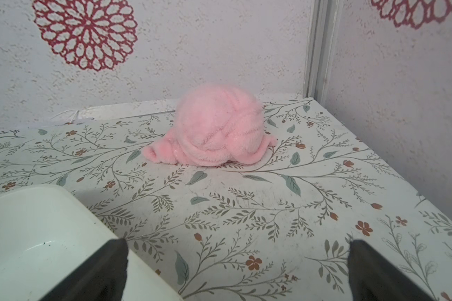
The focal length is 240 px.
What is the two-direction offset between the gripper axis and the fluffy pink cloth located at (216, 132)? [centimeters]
It's 2.7 centimeters left and 5.9 centimeters down.
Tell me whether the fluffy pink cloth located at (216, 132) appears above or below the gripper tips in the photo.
In the photo, the fluffy pink cloth located at (216, 132) is above the gripper tips.
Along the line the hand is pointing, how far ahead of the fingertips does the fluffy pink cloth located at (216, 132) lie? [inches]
Approx. 7.8 inches.
